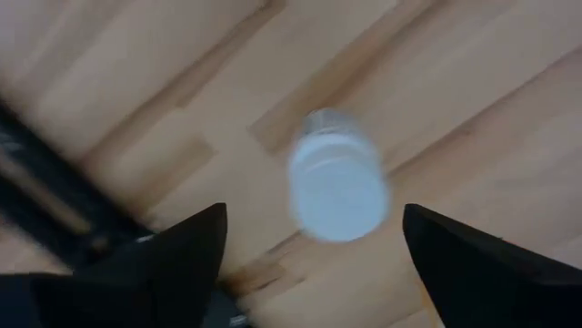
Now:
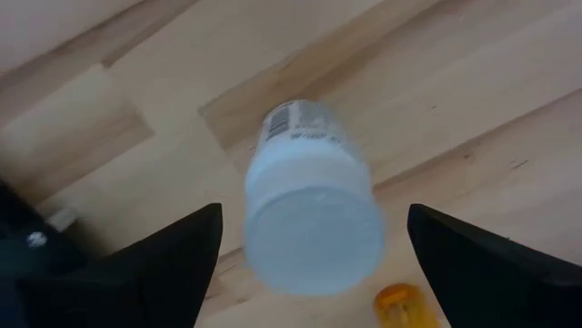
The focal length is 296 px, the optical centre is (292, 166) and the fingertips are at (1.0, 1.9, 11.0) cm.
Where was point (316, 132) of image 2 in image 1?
[334, 129]
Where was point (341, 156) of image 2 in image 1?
[351, 143]
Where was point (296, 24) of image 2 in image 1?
[314, 51]
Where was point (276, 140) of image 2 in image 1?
[307, 139]
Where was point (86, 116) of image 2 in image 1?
[169, 146]
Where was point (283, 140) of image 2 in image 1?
[311, 139]
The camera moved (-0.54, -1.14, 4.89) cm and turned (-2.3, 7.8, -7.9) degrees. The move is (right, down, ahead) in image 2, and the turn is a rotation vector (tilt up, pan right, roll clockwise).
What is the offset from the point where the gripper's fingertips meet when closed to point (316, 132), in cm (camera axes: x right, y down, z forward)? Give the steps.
In image 1: (334, 129)
Lens distortion: small
With the camera's turn undone = (334, 129) rotated by (2.3, -7.8, 7.9) degrees = (299, 121)
Disparity in x = 299 - 316 = -17 px
Pixels from centre = 299 - 292 = 7 px
Depth = (focal length * move right - pixels from centre * move ahead) / disparity = (296 * (-0.54) - 7 * 4.89) / (-17) = (-159.84 - 34.23) / (-17) = -194.07 / (-17) = 11.4 cm
Right of the camera = (x - centre x) * depth / focal length = (316 - 292) * 11.4 / 296 = 0.9 cm
Down from the camera = (y - centre y) * depth / focal length = (132 - 166) * 11.4 / 296 = -1.3 cm
From the fingertips = (right, down, depth) - fingertips = (0.9, -1.3, 11.4) - (1.0, 1.9, 11.0) = (-0.1, -3.2, 0.4) cm
Is that point where the fingertips would close? no
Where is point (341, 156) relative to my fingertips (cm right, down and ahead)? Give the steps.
In image 1: (351, 143)
Lens distortion: small
With the camera's turn undone = (351, 143) rotated by (2.3, -7.8, 7.9) degrees = (314, 137)
Disparity in x = 314 - 341 = -27 px
Pixels from centre = 314 - 292 = 22 px
Depth = (focal length * move right - pixels from centre * move ahead) / disparity = (296 * (-0.54) - 22 * 4.89) / (-27) = (-159.84 - 107.58) / (-27) = -267.42 / (-27) = 9.9 cm
Right of the camera = (x - centre x) * depth / focal length = (341 - 292) * 9.9 / 296 = 1.6 cm
Down from the camera = (y - centre y) * depth / focal length = (156 - 166) * 9.9 / 296 = -0.3 cm
From the fingertips = (right, down, depth) - fingertips = (1.6, -0.3, 9.9) - (1.0, 1.9, 11.0) = (0.6, -2.2, -1.1) cm
Is that point where the fingertips would close? no
